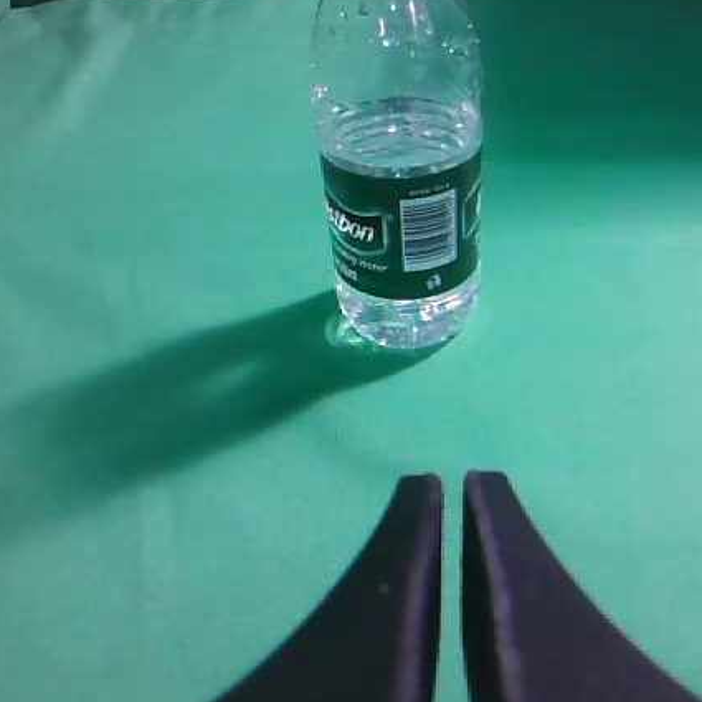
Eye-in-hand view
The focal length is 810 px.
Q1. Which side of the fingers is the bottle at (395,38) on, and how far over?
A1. left: 0.018 meters

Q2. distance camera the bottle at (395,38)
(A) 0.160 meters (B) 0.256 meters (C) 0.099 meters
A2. (B) 0.256 meters

